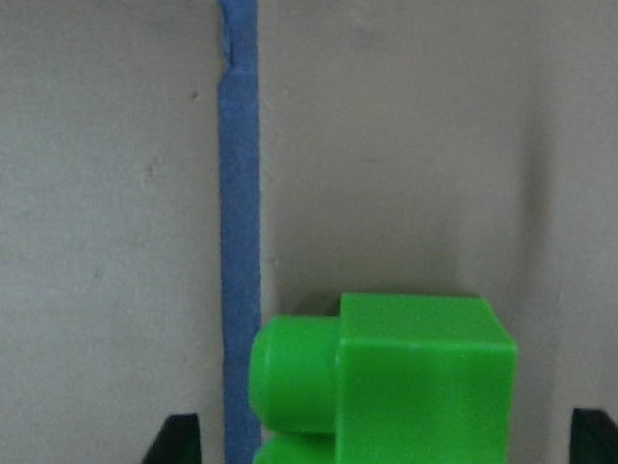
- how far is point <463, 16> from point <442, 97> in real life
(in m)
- 0.020 meters
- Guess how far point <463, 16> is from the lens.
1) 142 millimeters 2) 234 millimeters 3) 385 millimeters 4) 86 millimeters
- 1
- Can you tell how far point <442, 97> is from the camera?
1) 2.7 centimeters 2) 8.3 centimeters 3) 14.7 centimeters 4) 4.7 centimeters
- 3
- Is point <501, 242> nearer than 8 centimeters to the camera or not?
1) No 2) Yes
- 1
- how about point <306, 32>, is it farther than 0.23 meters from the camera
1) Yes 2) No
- 2
